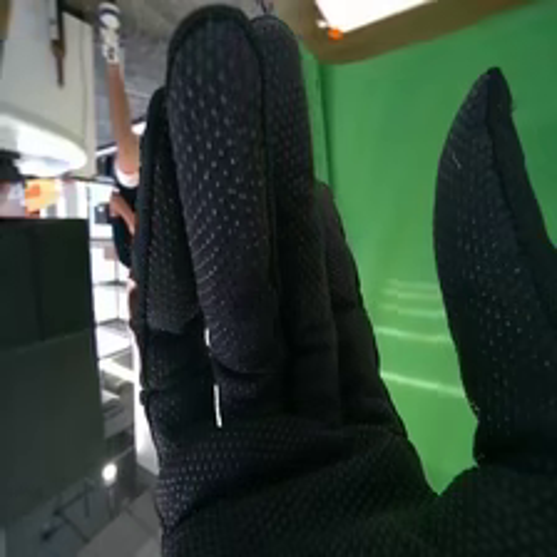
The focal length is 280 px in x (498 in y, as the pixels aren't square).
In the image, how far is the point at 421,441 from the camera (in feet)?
3.625

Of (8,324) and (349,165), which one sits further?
(349,165)

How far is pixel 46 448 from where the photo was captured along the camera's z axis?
0.620 meters

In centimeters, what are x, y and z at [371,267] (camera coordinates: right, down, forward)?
(37.1, -2.2, 115.5)

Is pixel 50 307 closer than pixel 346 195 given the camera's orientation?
Yes

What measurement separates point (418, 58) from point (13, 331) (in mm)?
1304

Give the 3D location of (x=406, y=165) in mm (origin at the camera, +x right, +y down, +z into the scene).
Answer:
(484, -243, 1082)

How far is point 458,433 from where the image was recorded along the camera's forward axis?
1047 mm

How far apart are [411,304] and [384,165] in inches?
12.89

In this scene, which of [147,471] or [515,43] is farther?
[147,471]

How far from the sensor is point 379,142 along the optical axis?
112.8 cm

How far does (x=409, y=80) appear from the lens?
42.61 inches

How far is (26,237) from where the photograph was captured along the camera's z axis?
590 millimetres

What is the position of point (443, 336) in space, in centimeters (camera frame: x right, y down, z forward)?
(61.1, 12.7, 105.0)

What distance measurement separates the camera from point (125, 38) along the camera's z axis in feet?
6.667

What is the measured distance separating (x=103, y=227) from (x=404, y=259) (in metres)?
4.718

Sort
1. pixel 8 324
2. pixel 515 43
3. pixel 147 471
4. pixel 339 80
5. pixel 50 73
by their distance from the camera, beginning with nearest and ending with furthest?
pixel 8 324 < pixel 515 43 < pixel 339 80 < pixel 50 73 < pixel 147 471

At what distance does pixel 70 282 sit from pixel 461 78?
126.1cm

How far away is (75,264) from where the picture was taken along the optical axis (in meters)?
0.667

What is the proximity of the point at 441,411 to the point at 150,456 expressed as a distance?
136.96 inches

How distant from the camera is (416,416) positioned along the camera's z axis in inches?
43.65

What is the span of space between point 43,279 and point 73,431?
0.212 metres

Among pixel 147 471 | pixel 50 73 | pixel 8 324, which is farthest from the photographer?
pixel 147 471
